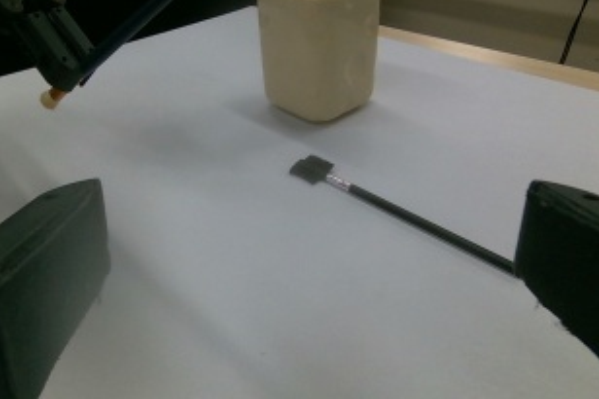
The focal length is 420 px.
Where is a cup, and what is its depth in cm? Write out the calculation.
Pixel: (319, 43)
Edge pixels: (261, 45), (376, 45)
Size in the image = 376 − 261 = 115 px
Actual size ≈ 9.7 cm
Distance from the camera = focal length × actual size ÷ size in the image = 420 × 9.7 ÷ 115 = 35.4 cm
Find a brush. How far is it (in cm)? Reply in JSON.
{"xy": [426, 226], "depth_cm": 25.6}
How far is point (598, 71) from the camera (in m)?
1.276
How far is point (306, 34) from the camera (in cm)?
32.2
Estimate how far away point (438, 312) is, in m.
0.209
